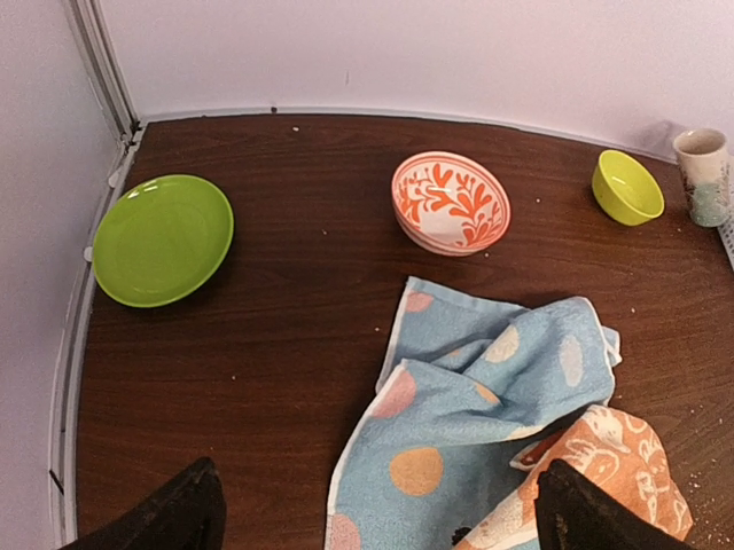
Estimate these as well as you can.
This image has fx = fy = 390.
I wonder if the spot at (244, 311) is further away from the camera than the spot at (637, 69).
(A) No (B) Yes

A

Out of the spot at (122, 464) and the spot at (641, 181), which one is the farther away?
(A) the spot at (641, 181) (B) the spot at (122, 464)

A

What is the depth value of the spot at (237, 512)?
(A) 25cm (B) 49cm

A

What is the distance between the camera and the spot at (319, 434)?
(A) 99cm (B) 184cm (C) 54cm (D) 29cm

D

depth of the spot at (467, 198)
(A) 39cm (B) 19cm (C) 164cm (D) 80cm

A

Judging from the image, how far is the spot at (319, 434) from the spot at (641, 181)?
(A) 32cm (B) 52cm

B

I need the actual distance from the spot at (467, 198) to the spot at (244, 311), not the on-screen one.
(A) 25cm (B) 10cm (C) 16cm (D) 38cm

A

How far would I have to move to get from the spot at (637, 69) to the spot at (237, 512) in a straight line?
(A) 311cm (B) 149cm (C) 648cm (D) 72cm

D

